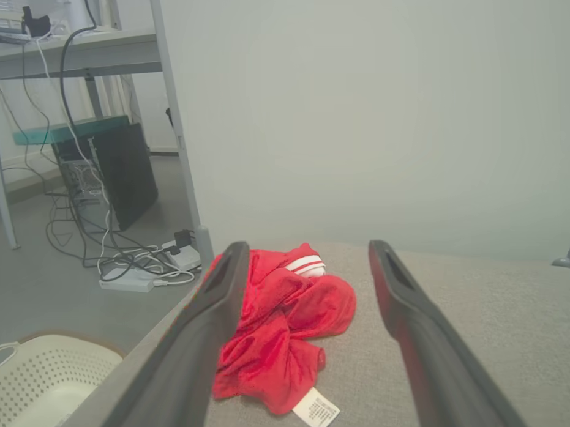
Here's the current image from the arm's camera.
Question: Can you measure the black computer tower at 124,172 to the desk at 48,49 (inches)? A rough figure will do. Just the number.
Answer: 30

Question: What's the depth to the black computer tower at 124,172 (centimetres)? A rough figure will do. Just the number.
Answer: 155

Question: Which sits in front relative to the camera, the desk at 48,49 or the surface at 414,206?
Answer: surface at 414,206

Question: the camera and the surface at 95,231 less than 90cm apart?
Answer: Nope.

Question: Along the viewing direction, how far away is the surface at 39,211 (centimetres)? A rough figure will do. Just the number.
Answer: 172

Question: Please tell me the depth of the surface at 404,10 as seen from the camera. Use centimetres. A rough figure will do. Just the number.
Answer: 58

